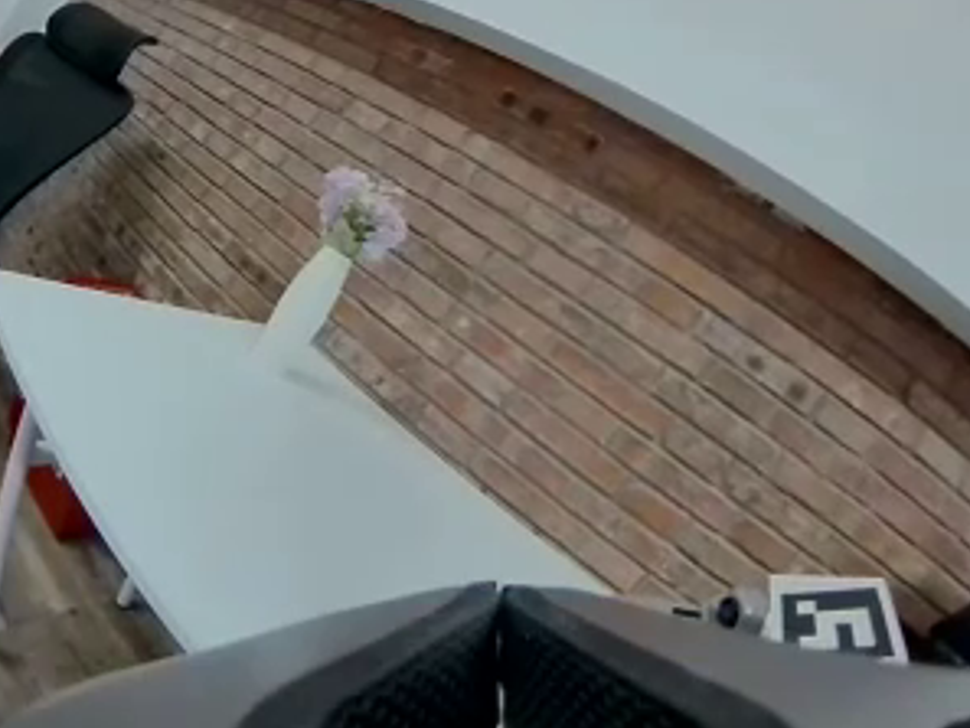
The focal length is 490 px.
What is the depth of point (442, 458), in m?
0.872
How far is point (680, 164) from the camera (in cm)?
81.9
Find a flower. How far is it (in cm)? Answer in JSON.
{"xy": [357, 207], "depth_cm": 66.3}
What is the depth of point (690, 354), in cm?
78.7
